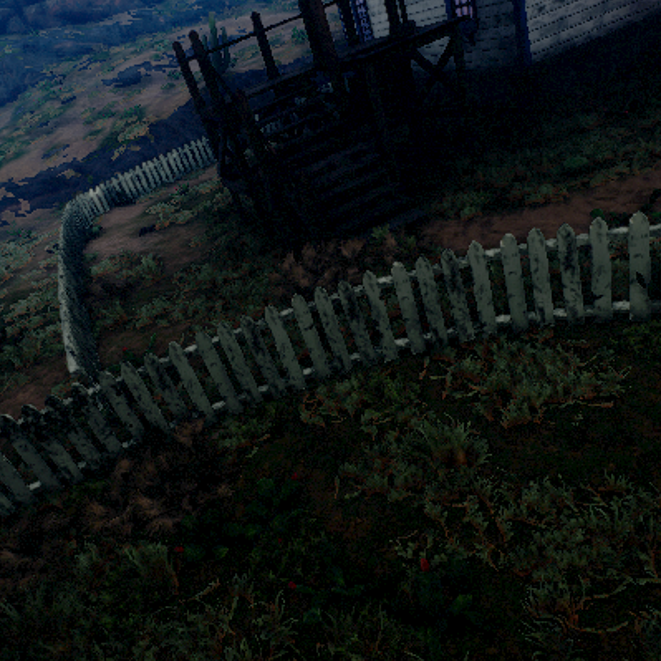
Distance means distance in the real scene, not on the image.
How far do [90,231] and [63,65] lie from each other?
1001 inches

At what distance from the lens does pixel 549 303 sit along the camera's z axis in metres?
5.13

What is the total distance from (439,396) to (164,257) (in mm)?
7817

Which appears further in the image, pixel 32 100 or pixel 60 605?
pixel 32 100

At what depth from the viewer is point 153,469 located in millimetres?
4715

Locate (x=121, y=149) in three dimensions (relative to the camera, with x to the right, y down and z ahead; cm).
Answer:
(-846, -727, 2059)

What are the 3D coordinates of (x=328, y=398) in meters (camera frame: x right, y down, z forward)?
(-0.04, 0.68, 5.39)

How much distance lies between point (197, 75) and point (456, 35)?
21.2 m

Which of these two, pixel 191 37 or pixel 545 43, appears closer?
pixel 191 37

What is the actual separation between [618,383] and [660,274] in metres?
1.25

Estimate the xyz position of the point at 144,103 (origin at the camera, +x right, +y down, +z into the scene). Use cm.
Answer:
(-866, -1051, 2376)

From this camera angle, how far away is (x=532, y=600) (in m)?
3.09

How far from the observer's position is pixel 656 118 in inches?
355

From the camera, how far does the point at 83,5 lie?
123 feet

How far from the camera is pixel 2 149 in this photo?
24.2m

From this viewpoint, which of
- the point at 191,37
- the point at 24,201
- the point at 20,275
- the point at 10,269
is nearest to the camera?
the point at 191,37

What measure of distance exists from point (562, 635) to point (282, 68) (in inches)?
957

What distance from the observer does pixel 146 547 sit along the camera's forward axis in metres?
4.25

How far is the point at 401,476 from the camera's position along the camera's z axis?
4.18 meters

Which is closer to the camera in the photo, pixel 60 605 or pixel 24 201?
pixel 60 605

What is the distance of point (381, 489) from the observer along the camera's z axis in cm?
418

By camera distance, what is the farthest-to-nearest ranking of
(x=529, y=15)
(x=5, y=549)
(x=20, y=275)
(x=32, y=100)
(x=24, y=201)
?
(x=32, y=100)
(x=24, y=201)
(x=20, y=275)
(x=529, y=15)
(x=5, y=549)

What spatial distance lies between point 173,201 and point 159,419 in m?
11.5
